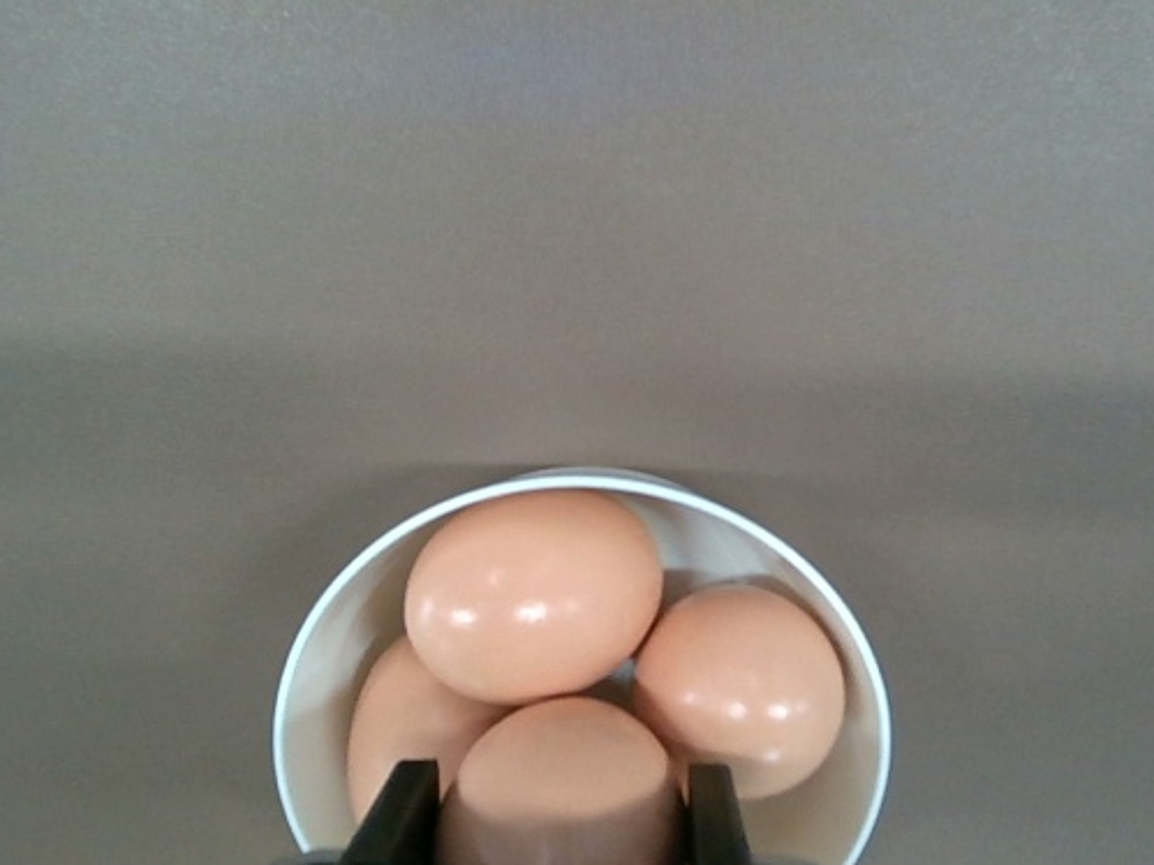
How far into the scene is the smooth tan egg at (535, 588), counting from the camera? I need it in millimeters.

~159 mm

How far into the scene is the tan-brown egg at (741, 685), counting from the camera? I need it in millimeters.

~164 mm

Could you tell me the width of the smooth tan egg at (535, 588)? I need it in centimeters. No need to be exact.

~5 cm

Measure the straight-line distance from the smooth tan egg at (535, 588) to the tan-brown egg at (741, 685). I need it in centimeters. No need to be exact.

~4 cm

